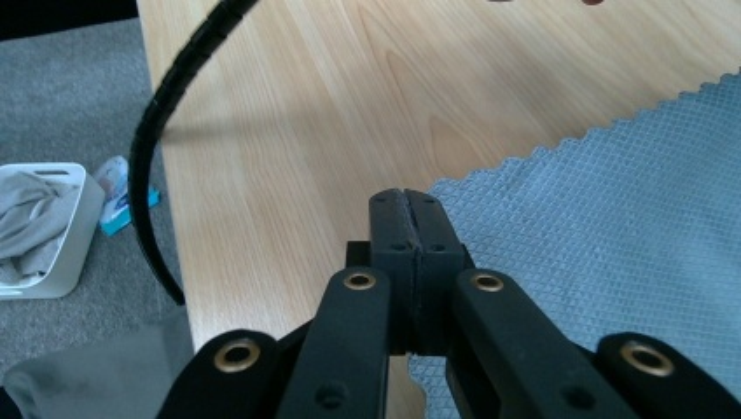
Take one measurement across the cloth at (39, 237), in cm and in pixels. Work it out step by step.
Real size ≈ 19.6 cm
Opposite edges: (39, 178), (39, 273)
Size in pixels = 273 - 178 = 95 px
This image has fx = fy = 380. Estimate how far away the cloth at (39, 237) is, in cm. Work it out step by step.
Distance from the camera = focal length × real size / size in pixels = 380 × 19.6 / 95 = 78.4 cm
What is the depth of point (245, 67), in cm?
22.4
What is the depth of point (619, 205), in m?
0.183
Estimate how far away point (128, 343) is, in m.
0.213
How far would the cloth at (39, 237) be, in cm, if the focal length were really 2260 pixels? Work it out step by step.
Distance from the camera = focal length × real size / size in pixels = 2260 × 19.6 / 95 = 466.3 cm
